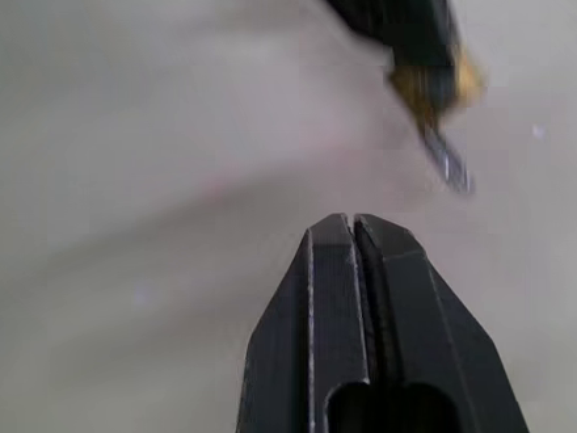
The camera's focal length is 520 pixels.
Input: Say the depth of point 451,91.
(a) 16.9 cm (b) 28.3 cm
Output: (a) 16.9 cm
Input: Say the depth of point 262,332.
(a) 60.4 cm (b) 6.8 cm (c) 29.2 cm (d) 14.1 cm
Output: (b) 6.8 cm
Input: Say the depth of point 264,382.
(a) 6.2 cm (b) 9.7 cm
Output: (a) 6.2 cm
Input: Say the depth of point 147,322.
(a) 43.2 cm (b) 21.6 cm (c) 15.3 cm (d) 30.5 cm
Output: (c) 15.3 cm
Input: Say the depth of point 565,1.
(a) 13.5 cm (b) 56.8 cm (c) 27.7 cm
Output: (c) 27.7 cm
Input: Say the depth of point 257,373.
(a) 6.4 cm (b) 11.0 cm
Output: (a) 6.4 cm
